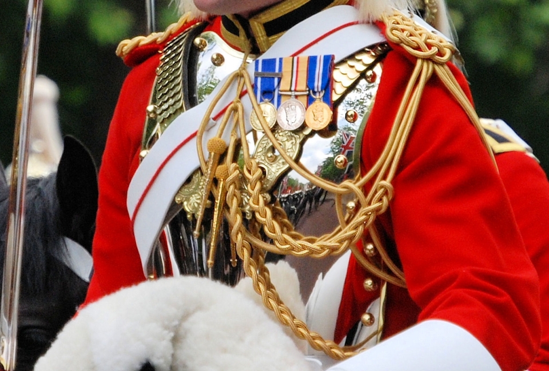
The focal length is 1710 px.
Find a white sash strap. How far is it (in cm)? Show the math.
Pixel: (184, 126)
Endpoints: (129, 208), (353, 7)
Apparent size = √((353 - 129)² + (208 - 7)²) = 301 px
Physical size ≈ 39.4 cm
Depth = focal length · physical size / apparent size = 1710 · 39.4 / 301 = 223.8 cm
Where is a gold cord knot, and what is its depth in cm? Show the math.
Pixel: (417, 39)
Endpoints: (383, 20), (450, 58)
Apparent size = √((450 - 383)² + (58 - 20)²) = 77 px
Physical size ≈ 9.7 cm
Depth = focal length · physical size / apparent size = 1710 · 9.7 / 77 = 215.4 cm
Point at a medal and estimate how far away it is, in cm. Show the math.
Pixel: (318, 92)
Endpoints: (317, 130), (321, 55)
Apparent size = √((321 - 317)² + (130 - 55)²) = 75 px
Physical size ≈ 9.5 cm
Depth = focal length · physical size / apparent size = 1710 · 9.5 / 75 = 216.6 cm
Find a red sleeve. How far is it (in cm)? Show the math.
Pixel: (120, 174)
Endpoints: (100, 298), (143, 46)
Apparent size = √((143 - 100)² + (298 - 46)²) = 256 px
Physical size ≈ 35.3 cm
Depth = focal length · physical size / apparent size = 1710 · 35.3 / 256 = 235.8 cm
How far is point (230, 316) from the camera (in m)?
1.925
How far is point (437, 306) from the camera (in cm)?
200.1
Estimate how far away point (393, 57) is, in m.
2.166
